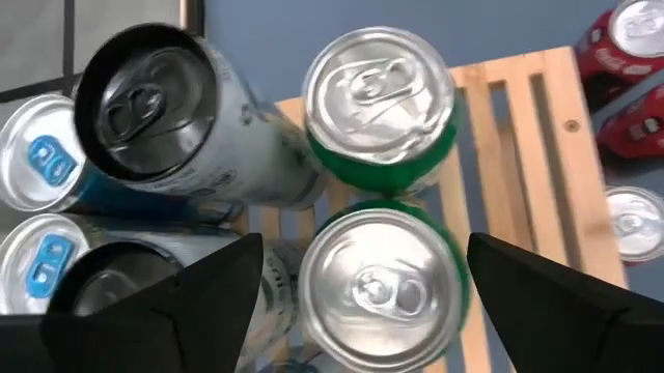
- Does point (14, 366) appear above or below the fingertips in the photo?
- Below.
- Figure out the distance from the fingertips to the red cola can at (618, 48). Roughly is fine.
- 29 cm.
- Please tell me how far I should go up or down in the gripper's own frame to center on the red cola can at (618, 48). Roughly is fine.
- Up by 7 cm.
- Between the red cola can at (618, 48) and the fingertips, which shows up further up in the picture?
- The red cola can at (618, 48).
